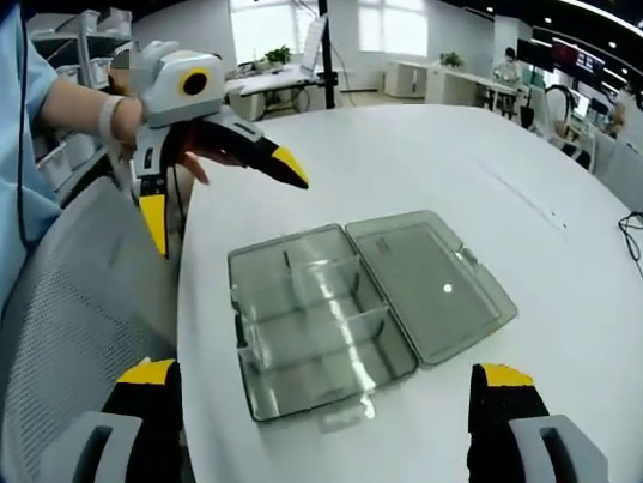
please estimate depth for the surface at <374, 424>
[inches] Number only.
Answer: 6.0
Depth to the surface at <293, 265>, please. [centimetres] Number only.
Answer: 26.9
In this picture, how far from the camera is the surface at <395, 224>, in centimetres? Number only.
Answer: 27.3
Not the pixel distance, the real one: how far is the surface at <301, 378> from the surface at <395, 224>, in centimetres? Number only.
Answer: 18.6
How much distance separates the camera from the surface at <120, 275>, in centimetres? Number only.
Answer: 21.8
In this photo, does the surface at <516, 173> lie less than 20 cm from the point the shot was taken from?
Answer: no
